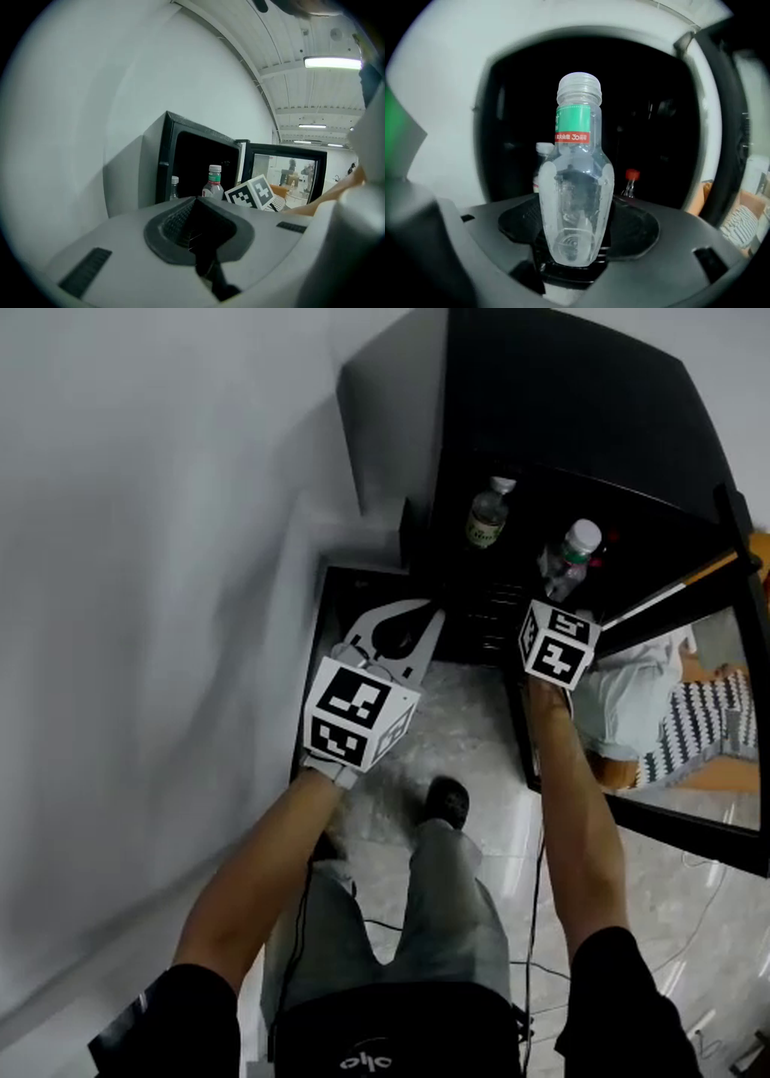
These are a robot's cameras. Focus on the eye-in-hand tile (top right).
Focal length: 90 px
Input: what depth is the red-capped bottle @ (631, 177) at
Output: 166 millimetres
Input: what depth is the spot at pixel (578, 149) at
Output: 65 millimetres
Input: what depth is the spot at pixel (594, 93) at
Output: 66 millimetres
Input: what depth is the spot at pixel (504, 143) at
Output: 153 millimetres
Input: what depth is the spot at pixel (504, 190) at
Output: 161 millimetres
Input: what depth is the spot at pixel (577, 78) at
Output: 63 millimetres
